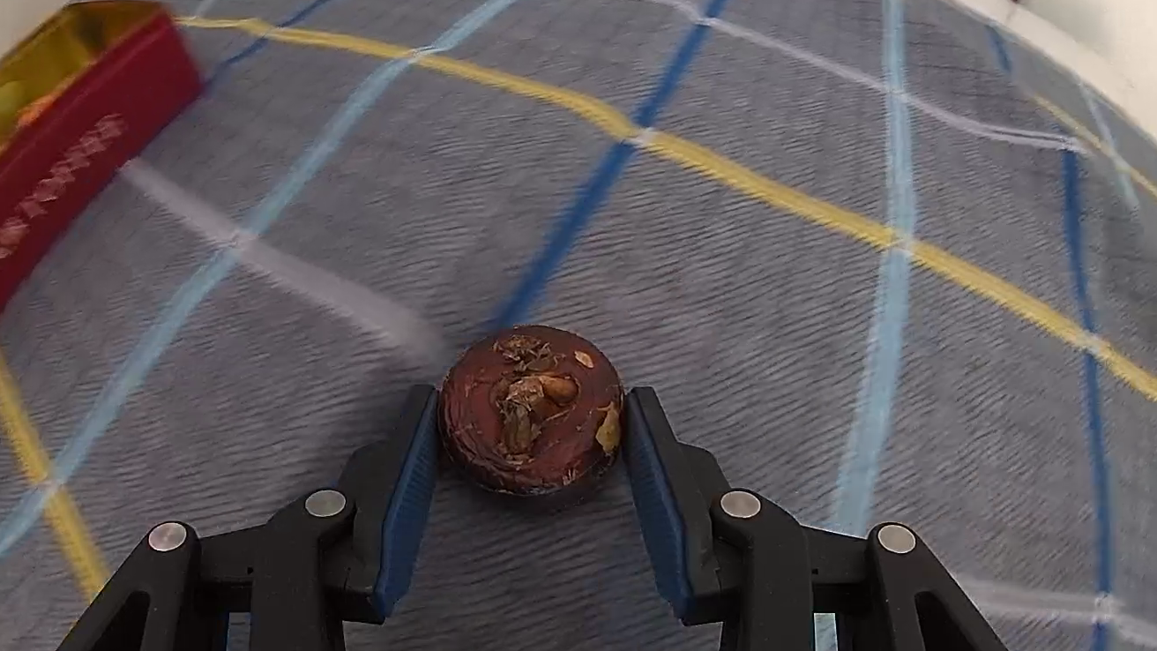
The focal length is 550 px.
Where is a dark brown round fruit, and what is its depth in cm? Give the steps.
Location: (529, 402)
Opposite edges: (441, 395), (621, 428)
Apparent span = √((621 − 441)² + (428 − 395)²) = 183 px
Actual span ≈ 3.9 cm
Distance from the camera = focal length × actual span / apparent span = 550 × 3.9 / 183 = 11.7 cm
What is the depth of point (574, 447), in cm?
10.4
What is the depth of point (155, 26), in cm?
19.1
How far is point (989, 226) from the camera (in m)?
0.162
